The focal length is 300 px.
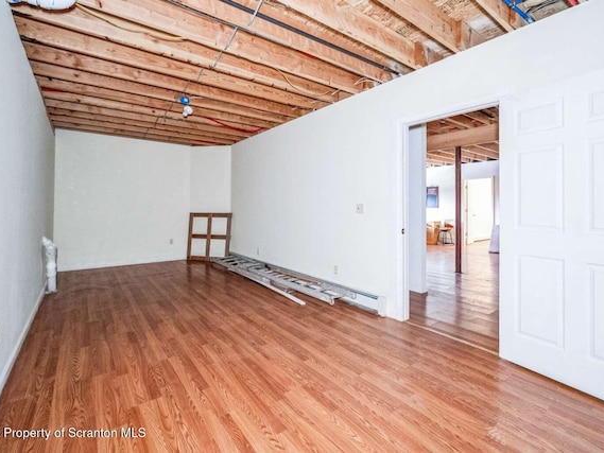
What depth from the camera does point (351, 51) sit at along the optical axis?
2813mm

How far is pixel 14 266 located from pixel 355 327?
9.55ft

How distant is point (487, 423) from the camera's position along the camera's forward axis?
5.33 ft

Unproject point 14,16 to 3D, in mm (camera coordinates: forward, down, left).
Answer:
(2266, -1591, 2178)

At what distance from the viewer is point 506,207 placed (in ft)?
7.49

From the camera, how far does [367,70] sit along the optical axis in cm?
311

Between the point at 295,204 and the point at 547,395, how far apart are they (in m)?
3.45

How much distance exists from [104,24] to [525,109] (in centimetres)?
327

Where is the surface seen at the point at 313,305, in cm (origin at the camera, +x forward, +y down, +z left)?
(366, 95, -14)

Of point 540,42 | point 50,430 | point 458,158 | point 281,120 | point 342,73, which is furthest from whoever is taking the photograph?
point 458,158

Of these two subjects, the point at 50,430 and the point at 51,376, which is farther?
the point at 51,376

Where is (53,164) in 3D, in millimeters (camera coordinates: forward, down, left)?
(5042, -1036, 4181)

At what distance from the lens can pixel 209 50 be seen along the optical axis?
284 centimetres

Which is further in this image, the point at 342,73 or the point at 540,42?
the point at 342,73

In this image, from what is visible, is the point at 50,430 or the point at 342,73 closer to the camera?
the point at 50,430

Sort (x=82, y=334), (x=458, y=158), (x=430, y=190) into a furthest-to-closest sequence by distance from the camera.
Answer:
(x=430, y=190), (x=458, y=158), (x=82, y=334)

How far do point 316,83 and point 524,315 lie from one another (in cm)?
304

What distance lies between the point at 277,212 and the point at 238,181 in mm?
1718

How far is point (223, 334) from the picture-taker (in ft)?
9.14

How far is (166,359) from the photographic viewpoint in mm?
2318

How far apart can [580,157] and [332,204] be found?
7.94ft

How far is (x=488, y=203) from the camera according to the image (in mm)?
10209

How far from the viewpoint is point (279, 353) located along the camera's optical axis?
2.42 meters
